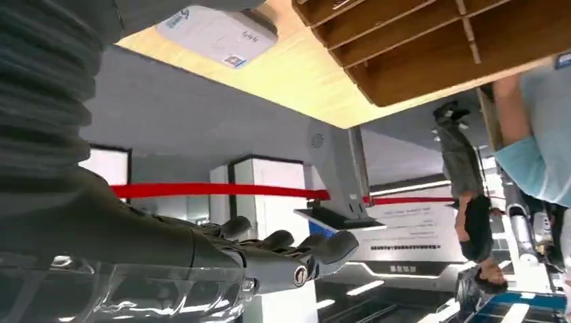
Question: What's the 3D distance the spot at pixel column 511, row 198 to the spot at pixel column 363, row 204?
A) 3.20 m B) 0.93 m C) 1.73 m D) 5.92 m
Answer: B

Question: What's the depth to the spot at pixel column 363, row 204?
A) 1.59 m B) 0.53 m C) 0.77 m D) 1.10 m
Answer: A

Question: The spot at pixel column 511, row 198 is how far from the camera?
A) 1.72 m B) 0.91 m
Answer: A

